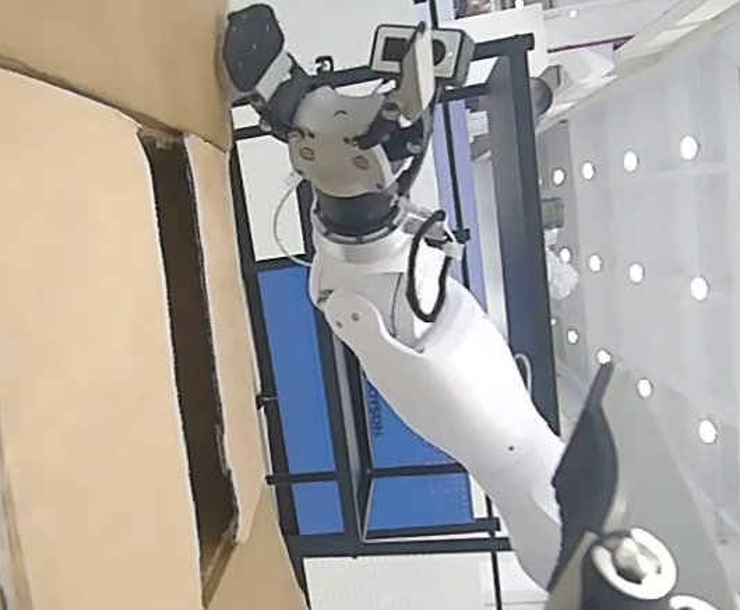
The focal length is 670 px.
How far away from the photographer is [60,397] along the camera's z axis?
18.4cm

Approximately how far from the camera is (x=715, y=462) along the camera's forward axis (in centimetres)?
569.9

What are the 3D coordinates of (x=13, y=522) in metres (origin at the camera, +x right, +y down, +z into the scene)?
(-0.091, 0.056, 0.158)

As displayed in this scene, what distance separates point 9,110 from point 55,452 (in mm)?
95

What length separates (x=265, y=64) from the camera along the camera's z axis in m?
0.413

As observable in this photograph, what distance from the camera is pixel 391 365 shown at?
0.496 meters

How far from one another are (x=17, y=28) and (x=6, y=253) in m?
0.062

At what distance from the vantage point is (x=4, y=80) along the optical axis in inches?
6.55

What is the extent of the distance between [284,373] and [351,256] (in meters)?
2.796

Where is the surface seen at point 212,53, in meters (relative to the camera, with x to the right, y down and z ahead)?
(-0.090, -0.144, 0.382)

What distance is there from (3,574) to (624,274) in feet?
22.362

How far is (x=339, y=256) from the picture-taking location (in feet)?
1.566

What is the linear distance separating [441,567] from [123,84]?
340.3 centimetres

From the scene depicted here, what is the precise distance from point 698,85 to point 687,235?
114.3 cm

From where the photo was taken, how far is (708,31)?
201.90 inches

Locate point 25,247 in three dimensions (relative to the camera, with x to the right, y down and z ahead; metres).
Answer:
(-0.093, -0.016, 0.172)

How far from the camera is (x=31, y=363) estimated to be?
0.562 ft

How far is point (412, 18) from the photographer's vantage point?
2.999m
